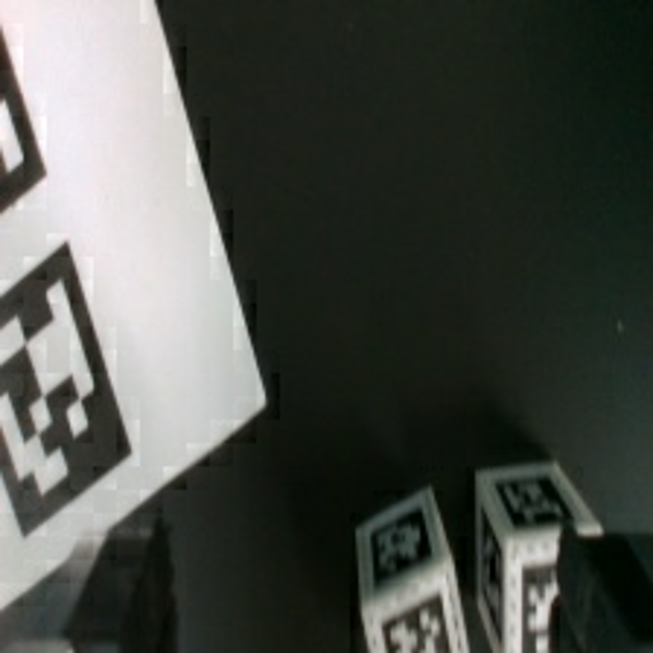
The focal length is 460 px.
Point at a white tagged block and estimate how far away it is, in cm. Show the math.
Location: (406, 575)
Opposite edges: (359, 584), (454, 568)
Size in pixels = √((454 − 359)² + (584 − 568)²) = 96 px
Real size ≈ 3.1 cm
Depth = focal length × real size / size in pixels = 460 × 3.1 / 96 = 14.9 cm
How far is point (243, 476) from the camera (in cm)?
17.5
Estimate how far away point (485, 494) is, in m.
0.17
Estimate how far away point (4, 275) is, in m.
0.17
